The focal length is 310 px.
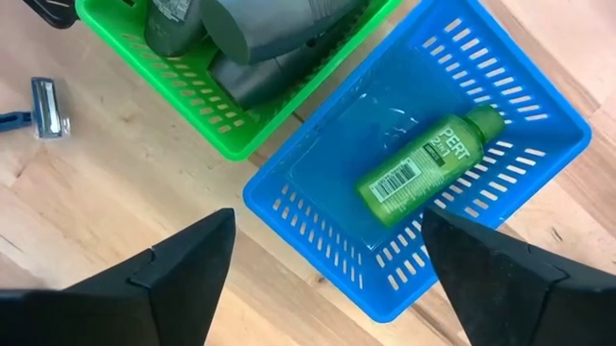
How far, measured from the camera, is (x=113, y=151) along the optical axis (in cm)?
22.0

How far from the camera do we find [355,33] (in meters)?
0.155

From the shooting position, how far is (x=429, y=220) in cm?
10.3

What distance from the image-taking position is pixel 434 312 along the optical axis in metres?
0.238

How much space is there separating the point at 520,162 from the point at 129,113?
24.9cm

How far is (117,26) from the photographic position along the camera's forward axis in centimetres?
16.1

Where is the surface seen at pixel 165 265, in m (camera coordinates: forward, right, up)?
(0.066, -0.030, -0.020)

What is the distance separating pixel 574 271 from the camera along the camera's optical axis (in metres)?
0.062

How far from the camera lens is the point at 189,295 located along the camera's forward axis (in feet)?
0.240

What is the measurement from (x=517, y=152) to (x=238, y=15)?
0.168 metres

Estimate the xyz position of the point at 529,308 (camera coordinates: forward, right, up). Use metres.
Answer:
(0.064, 0.046, -0.028)

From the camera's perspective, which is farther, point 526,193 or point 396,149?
point 396,149

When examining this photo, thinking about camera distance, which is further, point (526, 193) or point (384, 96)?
point (384, 96)

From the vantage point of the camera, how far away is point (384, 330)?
241 mm

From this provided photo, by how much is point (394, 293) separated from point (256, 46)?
0.498 feet

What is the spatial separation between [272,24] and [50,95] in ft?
0.568

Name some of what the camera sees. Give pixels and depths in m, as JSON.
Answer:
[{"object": "blue bin", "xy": [539, 125], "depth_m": 0.172}]

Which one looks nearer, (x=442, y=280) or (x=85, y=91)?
(x=442, y=280)
